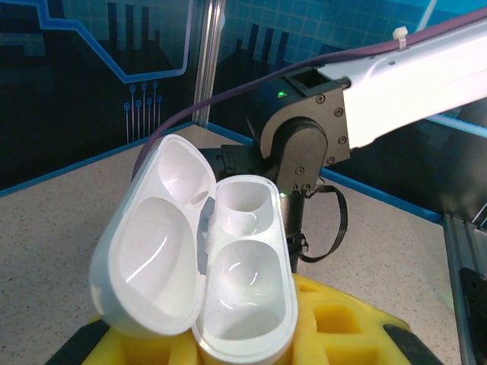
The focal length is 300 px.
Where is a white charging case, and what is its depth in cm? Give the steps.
Location: (178, 266)
Opposite edges: (113, 216), (296, 306)
Size in the image = √((296 - 113)² + (306 - 216)²) = 204 px
Physical size ≈ 4.0 cm
Depth = focal length × physical size / size in the image = 300 × 4.0 / 204 = 5.9 cm
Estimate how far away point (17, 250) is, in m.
0.402
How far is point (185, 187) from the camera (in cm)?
8.0
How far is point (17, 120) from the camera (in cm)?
49.6
